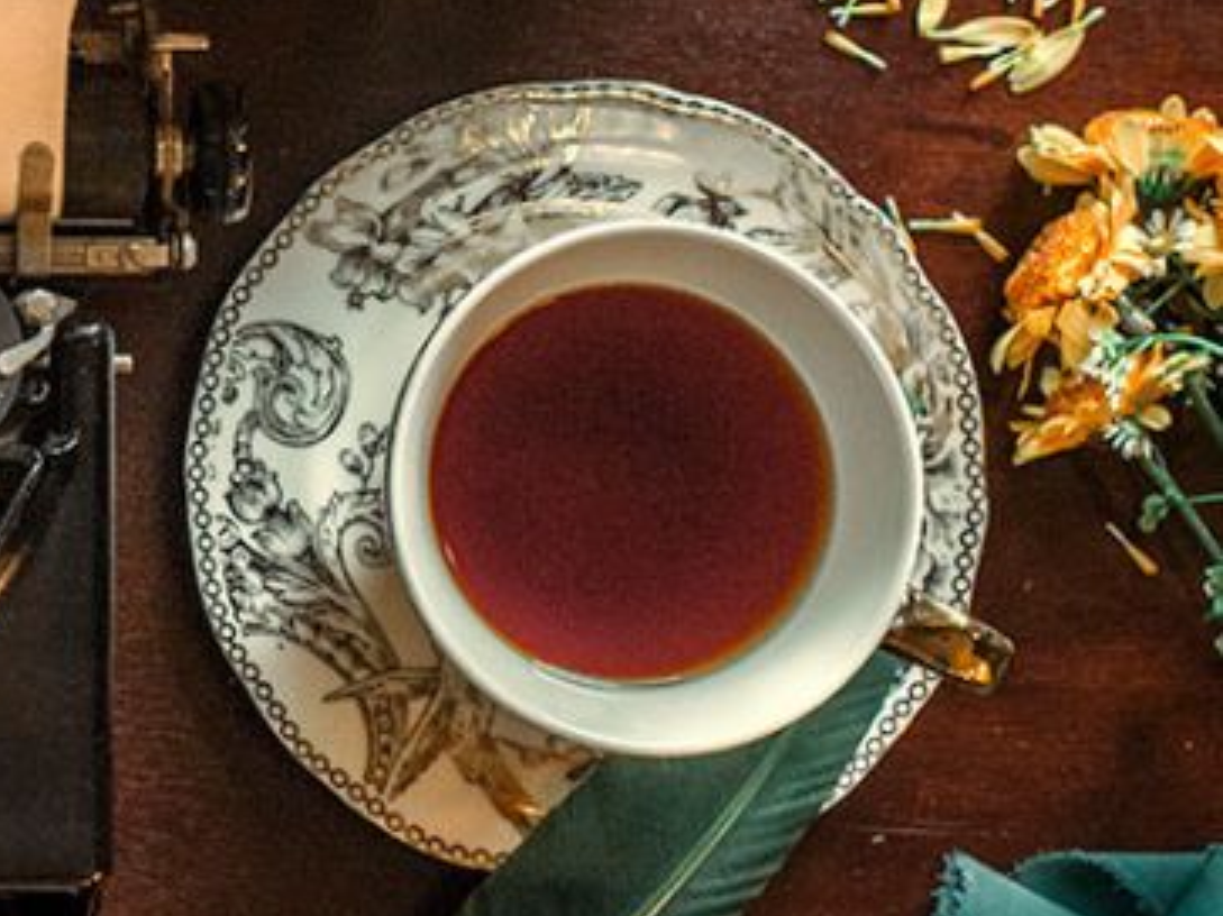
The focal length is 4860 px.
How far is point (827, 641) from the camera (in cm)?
88.1
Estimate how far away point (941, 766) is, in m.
0.94
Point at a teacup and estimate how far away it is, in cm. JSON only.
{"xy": [840, 523], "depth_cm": 89.0}
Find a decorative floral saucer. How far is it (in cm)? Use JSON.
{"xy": [362, 355], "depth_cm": 91.2}
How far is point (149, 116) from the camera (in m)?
0.86
